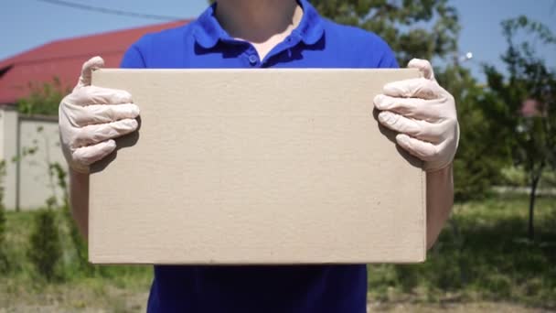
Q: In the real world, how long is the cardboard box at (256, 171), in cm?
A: 38.9 cm
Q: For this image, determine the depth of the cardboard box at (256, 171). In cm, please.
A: 110.9 cm
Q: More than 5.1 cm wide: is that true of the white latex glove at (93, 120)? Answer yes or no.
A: yes
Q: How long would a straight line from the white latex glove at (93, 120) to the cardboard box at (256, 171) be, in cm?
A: 20.0 cm
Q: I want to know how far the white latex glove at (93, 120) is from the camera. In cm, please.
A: 110.4 cm
